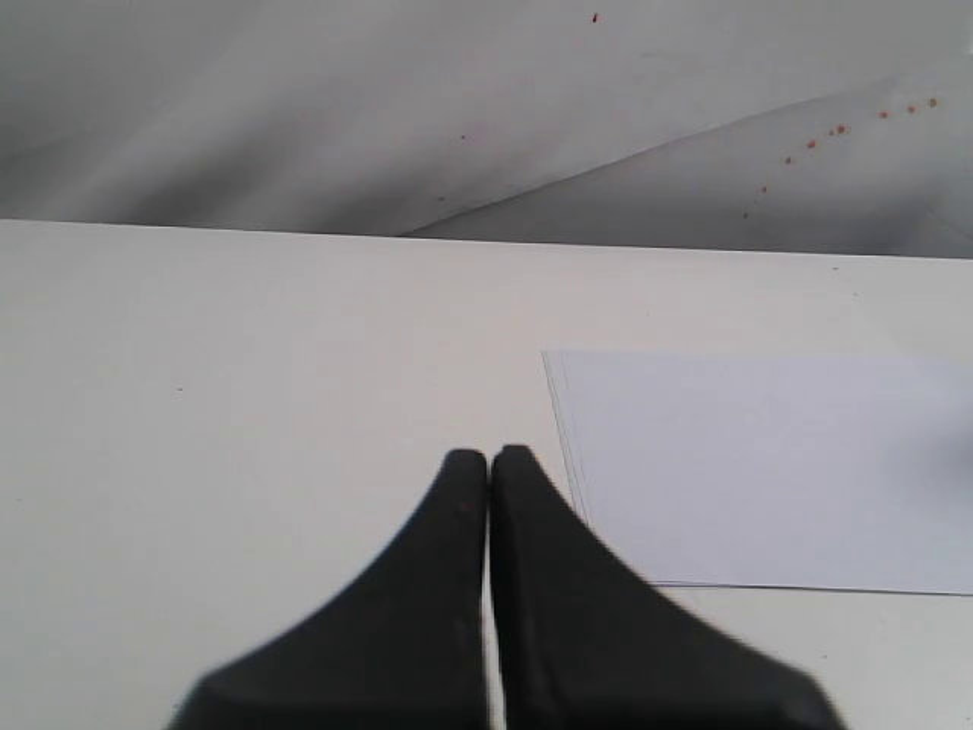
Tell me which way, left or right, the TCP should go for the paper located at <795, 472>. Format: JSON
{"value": "right"}
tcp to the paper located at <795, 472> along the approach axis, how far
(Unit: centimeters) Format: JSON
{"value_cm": 28.7}
